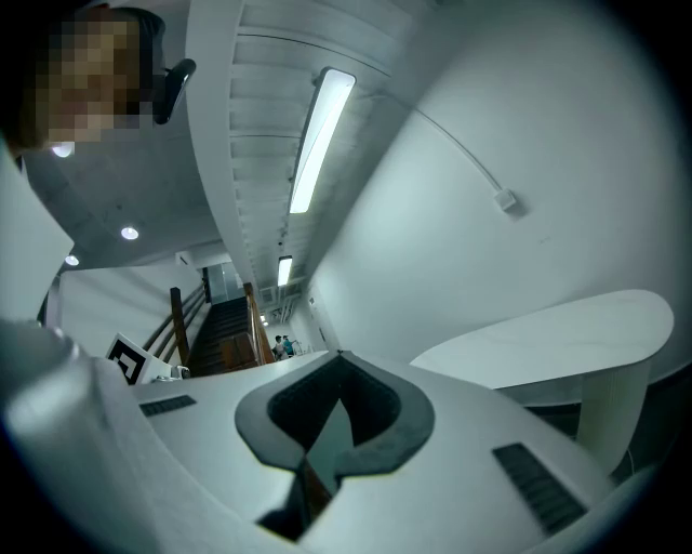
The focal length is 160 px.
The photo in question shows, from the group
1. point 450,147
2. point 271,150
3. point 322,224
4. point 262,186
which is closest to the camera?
point 450,147

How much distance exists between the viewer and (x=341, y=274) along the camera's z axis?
2.280 m

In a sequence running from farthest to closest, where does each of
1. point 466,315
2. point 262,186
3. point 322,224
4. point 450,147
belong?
point 322,224 → point 262,186 → point 466,315 → point 450,147

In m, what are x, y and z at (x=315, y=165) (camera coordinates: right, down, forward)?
(-0.236, -0.832, 1.101)

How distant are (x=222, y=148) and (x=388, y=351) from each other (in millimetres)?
2384

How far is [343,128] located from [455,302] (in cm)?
172.1

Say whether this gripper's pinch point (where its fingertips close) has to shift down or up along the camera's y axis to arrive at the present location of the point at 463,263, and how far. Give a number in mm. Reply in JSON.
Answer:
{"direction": "up", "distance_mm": 120}

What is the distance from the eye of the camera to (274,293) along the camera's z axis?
386.0 cm

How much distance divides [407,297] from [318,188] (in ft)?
5.099

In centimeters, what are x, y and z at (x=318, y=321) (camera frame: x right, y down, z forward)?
(-65.7, 113.2, 376.0)

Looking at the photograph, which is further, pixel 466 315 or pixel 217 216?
pixel 217 216

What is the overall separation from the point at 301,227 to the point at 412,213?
1.724 m

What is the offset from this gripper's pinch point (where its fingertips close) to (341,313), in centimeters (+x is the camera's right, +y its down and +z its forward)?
(-7.4, 57.8, 248.7)

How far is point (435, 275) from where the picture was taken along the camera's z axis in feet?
3.608

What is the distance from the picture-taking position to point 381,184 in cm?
130.2

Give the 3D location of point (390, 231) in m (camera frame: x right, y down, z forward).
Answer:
(0.385, -0.372, 1.356)

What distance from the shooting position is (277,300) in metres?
4.384

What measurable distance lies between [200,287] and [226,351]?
15.108 feet

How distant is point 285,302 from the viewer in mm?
4594

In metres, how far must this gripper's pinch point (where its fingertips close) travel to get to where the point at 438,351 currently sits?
1.048

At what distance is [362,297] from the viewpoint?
1.954 m

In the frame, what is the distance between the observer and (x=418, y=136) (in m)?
0.879

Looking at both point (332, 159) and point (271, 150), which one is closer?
point (271, 150)

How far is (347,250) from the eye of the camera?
6.518 ft

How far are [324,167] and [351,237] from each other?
0.828 meters

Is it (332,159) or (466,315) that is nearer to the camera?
(466,315)

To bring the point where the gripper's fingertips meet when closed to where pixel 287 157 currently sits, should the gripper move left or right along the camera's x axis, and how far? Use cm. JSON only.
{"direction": "left", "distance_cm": 53.5}
